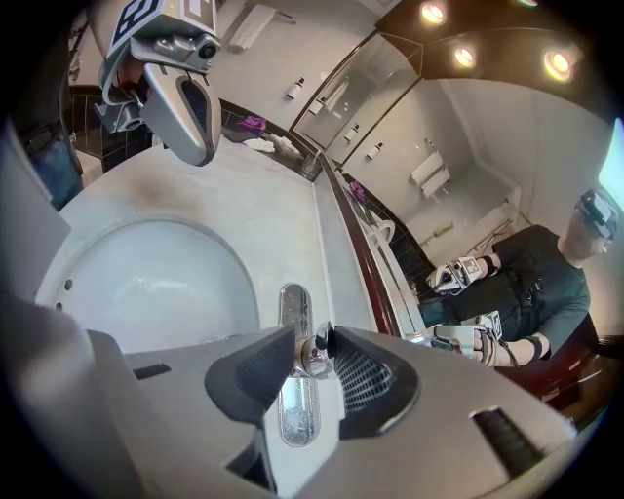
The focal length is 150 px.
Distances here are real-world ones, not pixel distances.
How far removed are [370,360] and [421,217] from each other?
1960 mm

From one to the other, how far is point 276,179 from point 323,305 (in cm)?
49.7

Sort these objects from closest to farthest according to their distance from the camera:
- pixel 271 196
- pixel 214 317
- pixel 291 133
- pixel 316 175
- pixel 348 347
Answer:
pixel 348 347, pixel 214 317, pixel 271 196, pixel 316 175, pixel 291 133

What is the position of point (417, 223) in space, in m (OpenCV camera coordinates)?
(1.247, -0.340, 1.526)

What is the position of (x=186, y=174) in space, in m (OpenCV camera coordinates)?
(-0.324, -0.199, 0.284)

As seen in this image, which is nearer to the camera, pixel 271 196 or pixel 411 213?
pixel 271 196

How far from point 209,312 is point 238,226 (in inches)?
7.37

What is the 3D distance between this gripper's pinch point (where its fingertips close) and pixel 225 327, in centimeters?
15.6

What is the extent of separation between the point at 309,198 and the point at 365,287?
47.1 centimetres

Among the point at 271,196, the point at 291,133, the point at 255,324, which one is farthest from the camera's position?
the point at 291,133

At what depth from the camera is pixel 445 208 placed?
1.274 meters

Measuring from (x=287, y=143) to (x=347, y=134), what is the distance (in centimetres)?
58.2

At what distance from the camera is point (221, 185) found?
0.341 metres

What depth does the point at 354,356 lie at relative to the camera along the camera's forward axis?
0.079 metres

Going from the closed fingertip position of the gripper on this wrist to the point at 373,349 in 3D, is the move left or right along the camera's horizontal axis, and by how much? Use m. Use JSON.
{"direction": "right", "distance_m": 0.040}

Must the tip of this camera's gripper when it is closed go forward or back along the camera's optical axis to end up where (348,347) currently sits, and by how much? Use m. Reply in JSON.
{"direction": "back", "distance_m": 0.020}

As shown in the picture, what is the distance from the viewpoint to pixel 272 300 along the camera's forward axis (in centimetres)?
24.9

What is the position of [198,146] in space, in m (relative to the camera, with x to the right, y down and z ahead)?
(-0.093, -0.086, 0.086)

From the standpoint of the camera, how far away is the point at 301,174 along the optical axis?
2.477ft

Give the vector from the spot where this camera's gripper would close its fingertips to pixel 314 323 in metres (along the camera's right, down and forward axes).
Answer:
(0.010, 0.083, 0.161)

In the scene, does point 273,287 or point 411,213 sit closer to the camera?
point 273,287

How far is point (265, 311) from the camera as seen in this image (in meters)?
0.231

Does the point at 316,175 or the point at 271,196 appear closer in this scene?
the point at 271,196

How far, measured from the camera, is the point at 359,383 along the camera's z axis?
0.070 m

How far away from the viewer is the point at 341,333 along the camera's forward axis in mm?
96

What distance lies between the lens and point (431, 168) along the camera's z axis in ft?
3.534

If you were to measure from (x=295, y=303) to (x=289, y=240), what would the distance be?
0.167 m
